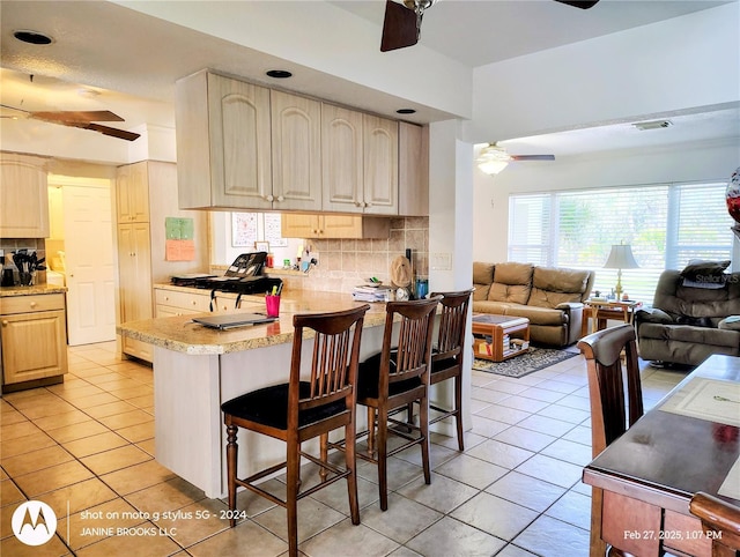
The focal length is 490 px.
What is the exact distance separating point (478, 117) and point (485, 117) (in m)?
0.05

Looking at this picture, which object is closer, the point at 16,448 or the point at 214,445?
the point at 214,445

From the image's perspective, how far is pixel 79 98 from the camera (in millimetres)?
4145

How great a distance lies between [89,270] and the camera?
629cm

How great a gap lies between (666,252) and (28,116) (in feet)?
22.6

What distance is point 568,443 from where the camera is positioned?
10.6 feet

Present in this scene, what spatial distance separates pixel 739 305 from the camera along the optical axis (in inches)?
198

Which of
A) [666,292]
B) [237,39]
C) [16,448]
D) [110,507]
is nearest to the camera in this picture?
[237,39]

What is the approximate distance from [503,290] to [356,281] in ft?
12.2

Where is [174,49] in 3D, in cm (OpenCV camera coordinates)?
(-85, -100, 212)

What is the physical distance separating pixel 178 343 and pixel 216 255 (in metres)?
3.64

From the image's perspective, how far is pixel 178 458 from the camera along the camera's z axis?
2527 mm

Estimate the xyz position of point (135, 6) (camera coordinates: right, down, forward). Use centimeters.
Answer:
(-84, -98, 176)

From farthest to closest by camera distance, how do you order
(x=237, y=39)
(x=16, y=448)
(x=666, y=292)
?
(x=666, y=292) → (x=16, y=448) → (x=237, y=39)

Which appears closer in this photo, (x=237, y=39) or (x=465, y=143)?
(x=237, y=39)

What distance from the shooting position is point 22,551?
6.79 ft

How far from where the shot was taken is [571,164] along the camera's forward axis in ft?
22.6

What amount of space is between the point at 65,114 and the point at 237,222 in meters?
2.33

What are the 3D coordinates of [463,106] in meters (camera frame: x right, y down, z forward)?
(0.61, -1.13, 3.21)

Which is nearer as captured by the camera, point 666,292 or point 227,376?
point 227,376

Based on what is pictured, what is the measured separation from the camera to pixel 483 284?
7.25 m

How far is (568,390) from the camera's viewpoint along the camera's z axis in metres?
4.38

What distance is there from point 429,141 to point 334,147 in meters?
0.82
